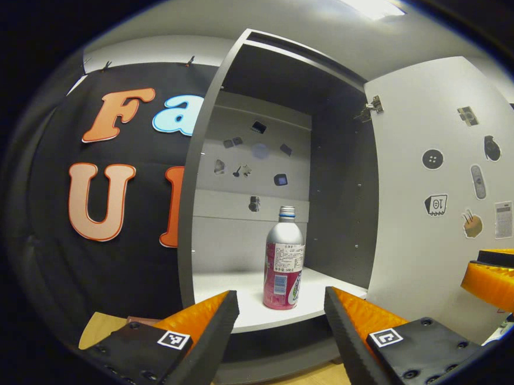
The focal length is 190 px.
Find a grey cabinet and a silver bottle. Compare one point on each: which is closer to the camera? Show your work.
Grey cabinet: at (209, 187), depth ≈ 46.6 cm
Silver bottle: at (283, 263), depth ≈ 28.2 cm
Comparison: 28.2 < 46.6
Closer to the camera: silver bottle
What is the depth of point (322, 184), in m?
0.552
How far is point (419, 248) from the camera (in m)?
0.258
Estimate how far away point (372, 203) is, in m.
0.382
